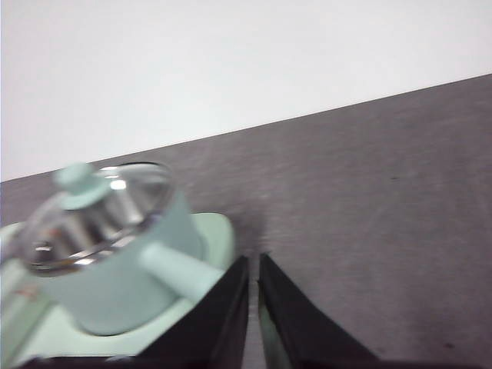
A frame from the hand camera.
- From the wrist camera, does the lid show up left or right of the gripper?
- left
